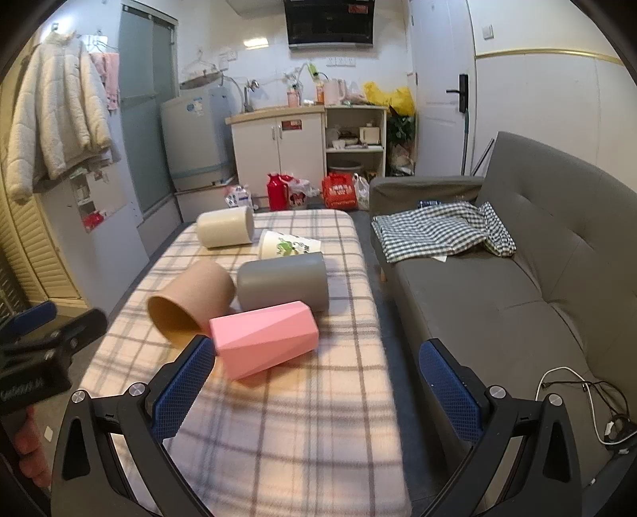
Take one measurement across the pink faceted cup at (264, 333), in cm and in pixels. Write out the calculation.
Physical size ≈ 5.6 cm
Endpoints: (259, 309), (272, 367)
Size in pixels = √((272 - 259)² + (367 - 309)²) = 59 px
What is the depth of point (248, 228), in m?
0.42
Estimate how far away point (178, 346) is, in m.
0.25
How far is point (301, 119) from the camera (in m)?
1.56
